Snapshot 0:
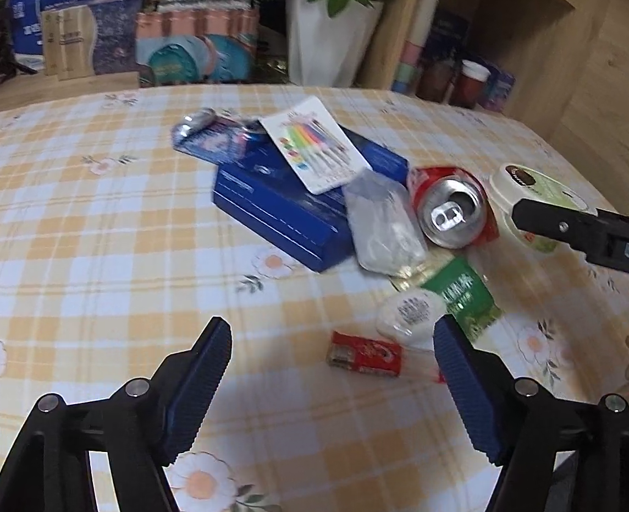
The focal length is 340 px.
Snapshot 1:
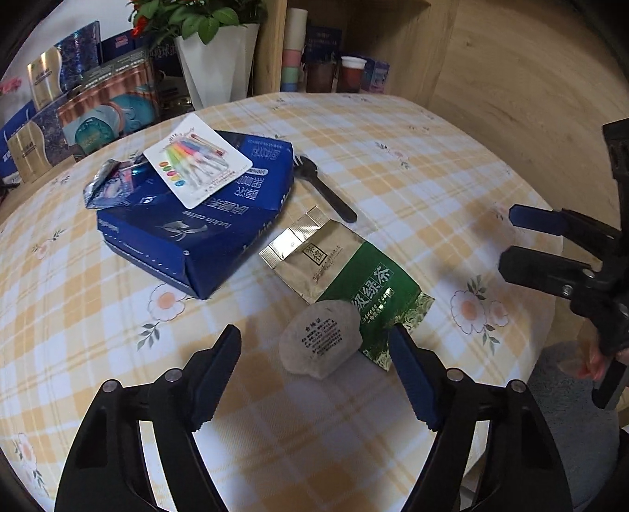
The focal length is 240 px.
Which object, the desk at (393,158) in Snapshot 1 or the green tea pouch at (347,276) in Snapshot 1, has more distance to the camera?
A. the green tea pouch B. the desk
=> B. the desk
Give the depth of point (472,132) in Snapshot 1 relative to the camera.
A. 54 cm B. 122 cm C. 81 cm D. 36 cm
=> A. 54 cm
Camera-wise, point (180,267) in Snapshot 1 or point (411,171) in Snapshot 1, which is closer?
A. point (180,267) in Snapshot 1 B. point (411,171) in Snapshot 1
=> A. point (180,267) in Snapshot 1
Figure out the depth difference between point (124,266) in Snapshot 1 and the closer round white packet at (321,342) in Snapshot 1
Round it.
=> 3 cm
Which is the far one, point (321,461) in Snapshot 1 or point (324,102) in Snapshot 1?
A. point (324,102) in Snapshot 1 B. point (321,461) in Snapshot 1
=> A. point (324,102) in Snapshot 1
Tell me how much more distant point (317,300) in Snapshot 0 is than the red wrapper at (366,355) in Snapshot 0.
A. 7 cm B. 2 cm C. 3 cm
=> C. 3 cm
